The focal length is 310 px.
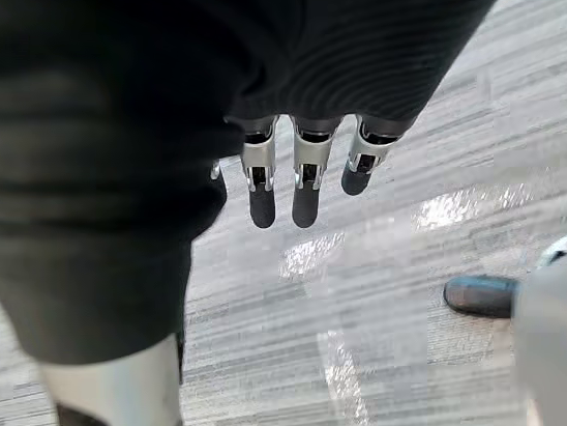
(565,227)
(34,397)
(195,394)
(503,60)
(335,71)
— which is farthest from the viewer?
(34,397)

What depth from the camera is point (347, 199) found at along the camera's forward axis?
1.942 feet

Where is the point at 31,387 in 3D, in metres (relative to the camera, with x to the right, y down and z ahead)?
(-0.735, 0.507, 0.882)

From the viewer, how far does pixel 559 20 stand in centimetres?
51.9

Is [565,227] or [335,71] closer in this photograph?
[335,71]

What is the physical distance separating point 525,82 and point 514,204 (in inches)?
8.19

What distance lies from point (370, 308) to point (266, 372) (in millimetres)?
238

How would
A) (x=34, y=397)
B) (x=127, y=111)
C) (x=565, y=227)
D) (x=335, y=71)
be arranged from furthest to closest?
1. (x=34, y=397)
2. (x=565, y=227)
3. (x=335, y=71)
4. (x=127, y=111)

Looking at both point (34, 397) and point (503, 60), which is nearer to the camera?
point (503, 60)

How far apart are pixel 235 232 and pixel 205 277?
121 millimetres

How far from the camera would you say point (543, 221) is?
466 millimetres

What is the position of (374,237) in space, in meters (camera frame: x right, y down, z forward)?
(0.162, 0.045, 0.556)

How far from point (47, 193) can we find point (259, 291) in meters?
0.608

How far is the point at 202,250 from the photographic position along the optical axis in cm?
71.0

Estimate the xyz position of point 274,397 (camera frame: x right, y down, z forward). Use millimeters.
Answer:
(-17, 346, 568)

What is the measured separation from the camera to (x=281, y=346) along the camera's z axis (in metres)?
0.582

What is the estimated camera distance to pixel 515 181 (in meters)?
0.492

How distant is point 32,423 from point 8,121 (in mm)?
1221

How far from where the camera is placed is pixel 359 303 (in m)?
0.542

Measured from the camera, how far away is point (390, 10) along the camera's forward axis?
5.2 centimetres

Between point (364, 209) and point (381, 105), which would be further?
point (364, 209)

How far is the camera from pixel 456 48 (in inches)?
2.59

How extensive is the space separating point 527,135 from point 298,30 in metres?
0.600
